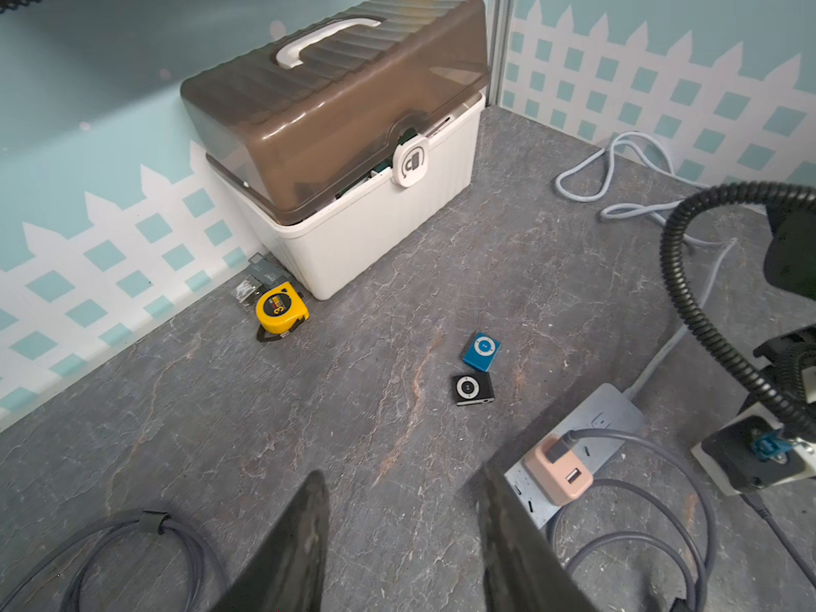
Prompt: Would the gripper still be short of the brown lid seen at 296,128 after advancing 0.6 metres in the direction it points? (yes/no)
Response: no

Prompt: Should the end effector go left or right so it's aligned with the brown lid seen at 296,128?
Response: left

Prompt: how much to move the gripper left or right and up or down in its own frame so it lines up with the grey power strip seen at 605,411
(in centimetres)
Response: right by 19.6 centimetres / down by 14.8 centimetres

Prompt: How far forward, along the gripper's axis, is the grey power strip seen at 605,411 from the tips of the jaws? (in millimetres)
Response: 180 millimetres

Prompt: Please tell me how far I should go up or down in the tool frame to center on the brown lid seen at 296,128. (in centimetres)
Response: up by 7.6 centimetres

